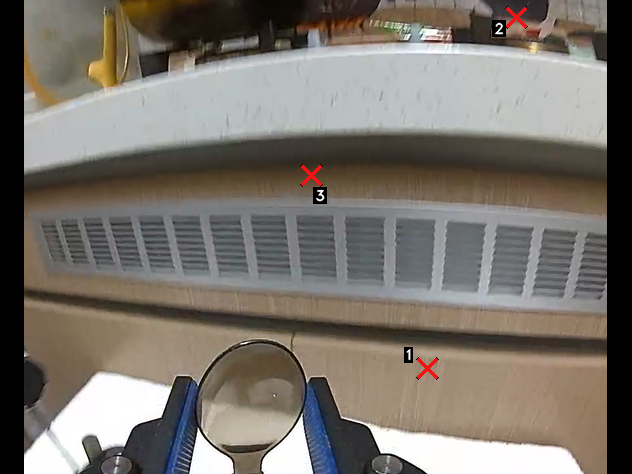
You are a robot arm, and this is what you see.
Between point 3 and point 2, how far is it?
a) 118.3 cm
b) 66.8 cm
b) 66.8 cm
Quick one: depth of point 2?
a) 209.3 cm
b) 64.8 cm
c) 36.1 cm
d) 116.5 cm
b) 64.8 cm
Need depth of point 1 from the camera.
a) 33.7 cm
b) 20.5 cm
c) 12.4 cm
a) 33.7 cm
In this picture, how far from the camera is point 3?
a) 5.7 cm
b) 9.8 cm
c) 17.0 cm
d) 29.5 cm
d) 29.5 cm
